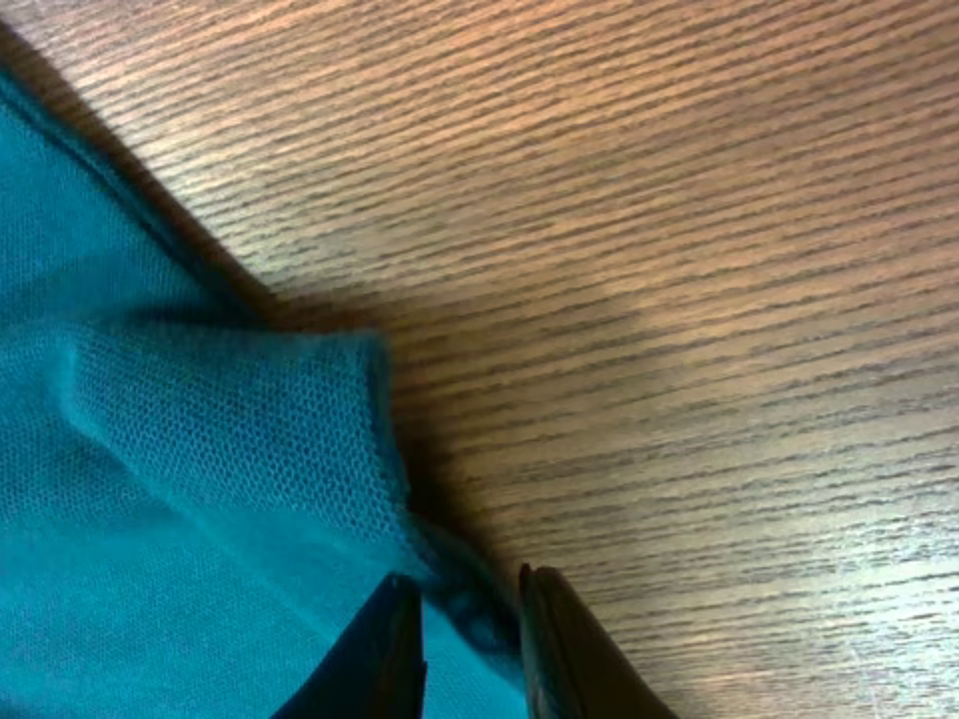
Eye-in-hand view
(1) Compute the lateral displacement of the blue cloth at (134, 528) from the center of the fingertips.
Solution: 2.7 inches left.
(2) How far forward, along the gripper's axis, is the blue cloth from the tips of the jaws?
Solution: 1.2 inches.
